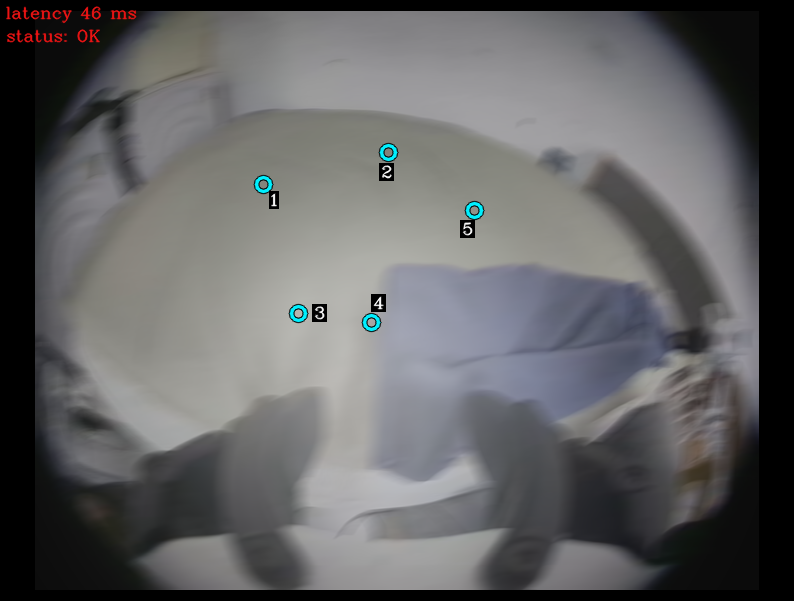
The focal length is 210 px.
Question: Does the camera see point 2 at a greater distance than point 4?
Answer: Yes

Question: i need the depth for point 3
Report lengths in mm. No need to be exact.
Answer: 163

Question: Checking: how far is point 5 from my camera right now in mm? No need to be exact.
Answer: 293

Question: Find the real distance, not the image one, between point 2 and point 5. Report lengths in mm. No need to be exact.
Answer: 222

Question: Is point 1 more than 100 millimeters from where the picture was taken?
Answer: Yes

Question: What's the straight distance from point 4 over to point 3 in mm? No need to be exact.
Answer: 61

